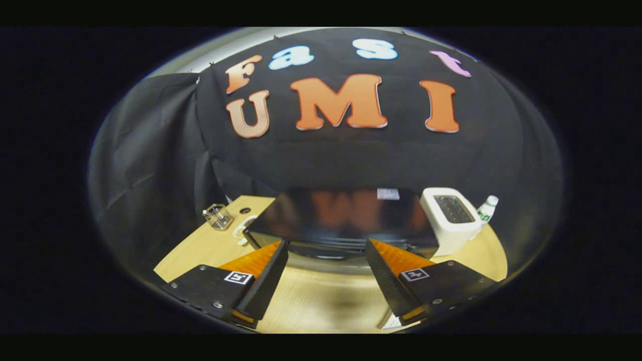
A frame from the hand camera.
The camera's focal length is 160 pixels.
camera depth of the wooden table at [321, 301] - 28.4 cm
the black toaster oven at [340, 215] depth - 33.5 cm
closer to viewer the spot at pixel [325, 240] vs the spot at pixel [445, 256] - the spot at pixel [325, 240]
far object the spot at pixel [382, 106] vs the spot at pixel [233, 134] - the spot at pixel [233, 134]
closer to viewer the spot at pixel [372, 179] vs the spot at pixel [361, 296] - the spot at pixel [361, 296]
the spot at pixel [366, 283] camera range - 31.2 cm
